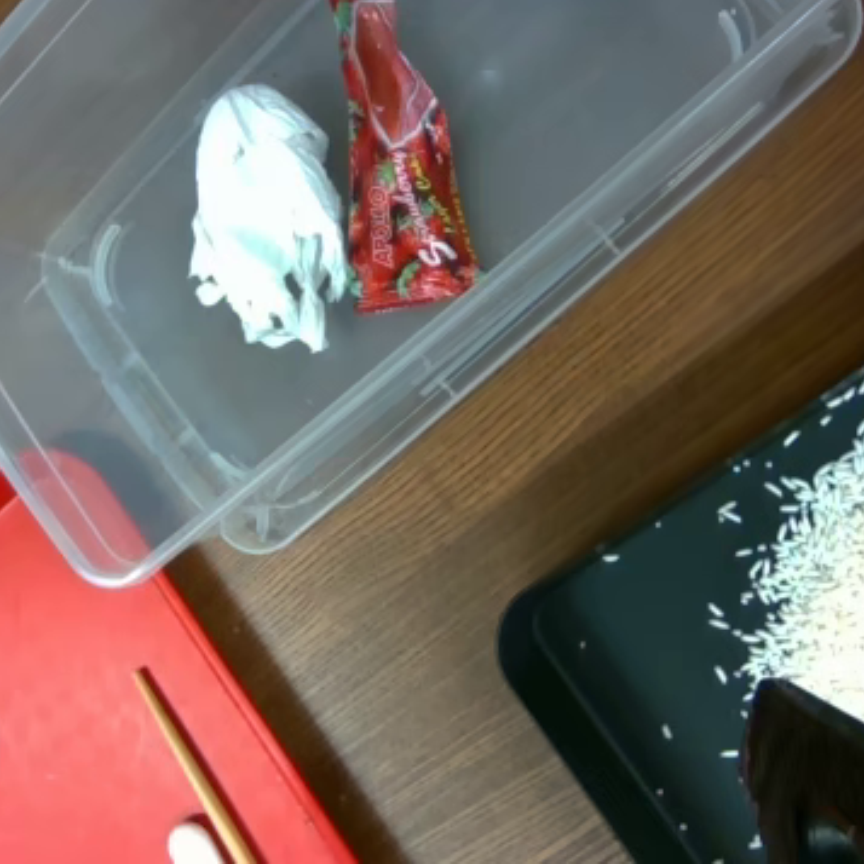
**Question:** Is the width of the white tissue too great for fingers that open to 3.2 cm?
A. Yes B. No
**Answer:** A. Yes

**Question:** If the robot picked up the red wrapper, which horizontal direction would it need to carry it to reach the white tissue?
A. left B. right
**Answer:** A. left

